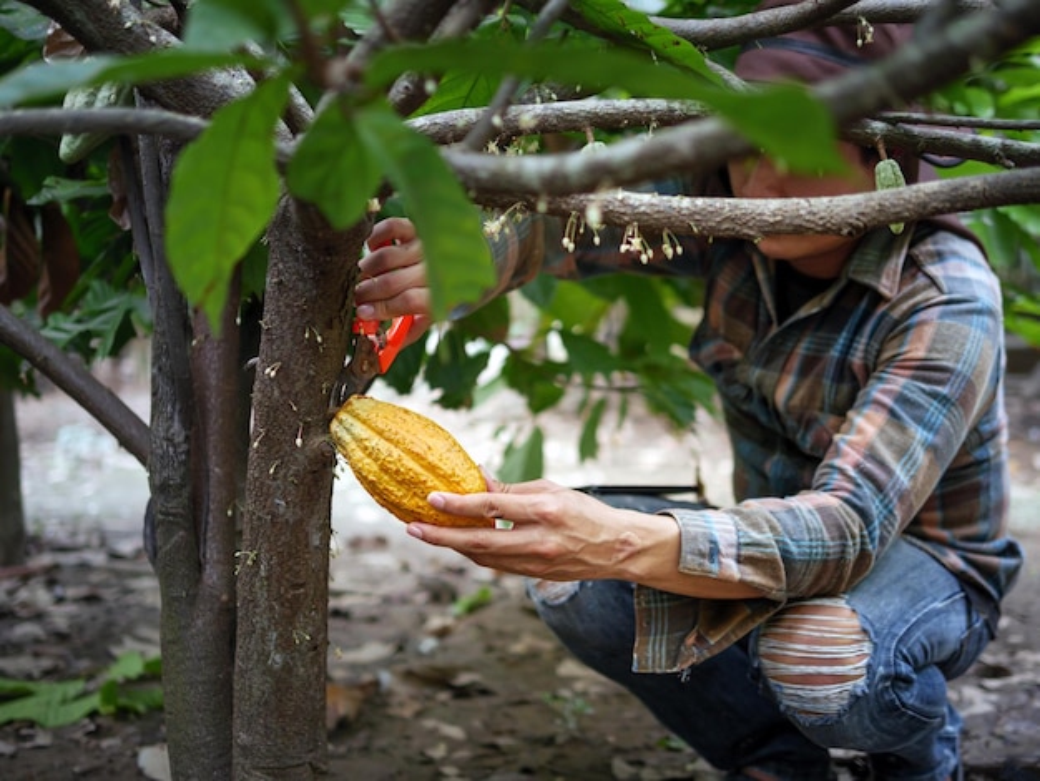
Depth to the green leaf at 223,196, please. Answer in feet. Reply in plain English.
=> Seen from the camera, the green leaf at 223,196 lies at a depth of 3.1 ft.
Would the plaid flannel shirt be farther from the viewpoint than the ripe cacao pod on branch at 404,459? Reply YES or NO.
=> YES.
Pick the nearer of point 70,238 and point 226,392. Reply in plain English.
=> The nearer to the camera, of point 70,238 and point 226,392, is point 226,392.
How far into the scene is the pruning shears, counting from the camera? Answer in feet. Reply in plain English.
=> Along the camera's viewing axis, the pruning shears is 4.5 ft out.
Checking: how far is point 397,278 from my camera right now? Answer in feet. Reply in plain English.
=> Relative to the camera, point 397,278 sits at a depth of 4.7 ft.
How far is point 874,532 from me, looking through this camera? Answer in feet. Reply in plain English.
=> From the viewpoint of this photo, point 874,532 is 4.9 ft away.
If you stretched a string from the ripe cacao pod on branch at 404,459 straight to the pruning shears at 371,354, how long would it be? Answer in feet. Reply in plain English.
=> Taking depth into account, the ripe cacao pod on branch at 404,459 and the pruning shears at 371,354 are 0.3 ft apart.
